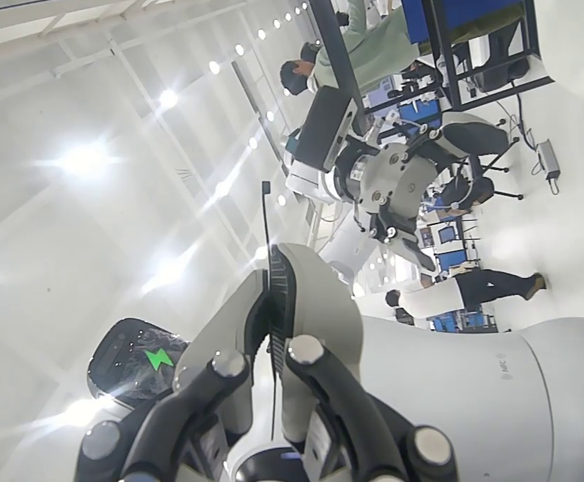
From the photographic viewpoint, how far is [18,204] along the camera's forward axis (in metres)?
2.723

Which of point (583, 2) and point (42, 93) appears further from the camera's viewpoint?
point (42, 93)

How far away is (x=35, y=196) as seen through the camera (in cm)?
284.2

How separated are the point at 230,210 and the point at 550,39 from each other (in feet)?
15.204

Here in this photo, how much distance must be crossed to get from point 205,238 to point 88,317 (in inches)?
71.18

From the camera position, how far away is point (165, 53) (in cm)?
445.7

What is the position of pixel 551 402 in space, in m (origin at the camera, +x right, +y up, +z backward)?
(0.310, -0.190, -0.403)

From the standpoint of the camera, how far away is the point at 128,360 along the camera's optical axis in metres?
0.550

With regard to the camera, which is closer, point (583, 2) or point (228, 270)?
point (583, 2)

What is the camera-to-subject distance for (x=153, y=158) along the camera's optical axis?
3.990 m

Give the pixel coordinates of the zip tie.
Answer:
(265, 213)

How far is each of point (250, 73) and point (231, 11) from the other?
1.070m

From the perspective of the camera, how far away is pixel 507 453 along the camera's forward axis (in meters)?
0.403

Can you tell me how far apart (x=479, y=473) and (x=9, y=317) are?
3.284 metres

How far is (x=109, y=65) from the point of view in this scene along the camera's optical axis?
12.208ft

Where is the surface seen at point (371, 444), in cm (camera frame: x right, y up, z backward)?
(1.7, -4.1, -6.7)

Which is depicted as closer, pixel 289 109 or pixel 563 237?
pixel 563 237

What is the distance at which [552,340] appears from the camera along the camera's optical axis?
0.450m
